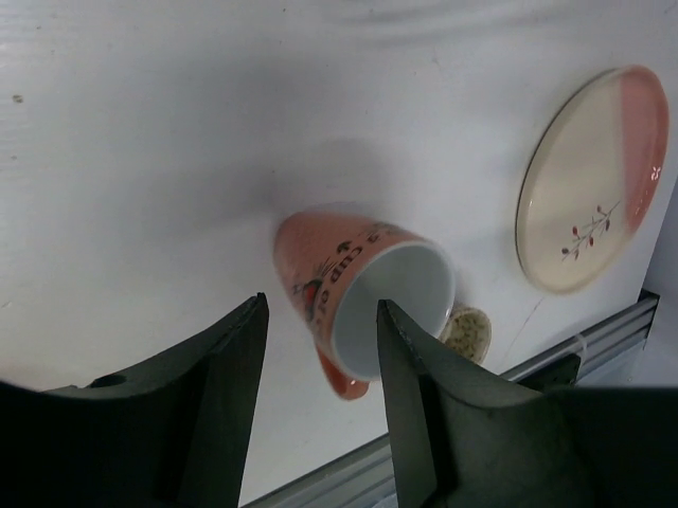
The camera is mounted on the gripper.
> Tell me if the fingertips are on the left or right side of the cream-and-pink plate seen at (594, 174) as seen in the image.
Left
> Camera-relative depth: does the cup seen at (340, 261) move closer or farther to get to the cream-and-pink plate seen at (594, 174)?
Farther
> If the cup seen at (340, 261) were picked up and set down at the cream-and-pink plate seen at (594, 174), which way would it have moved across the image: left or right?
Right
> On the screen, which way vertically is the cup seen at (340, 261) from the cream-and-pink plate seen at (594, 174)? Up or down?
Down
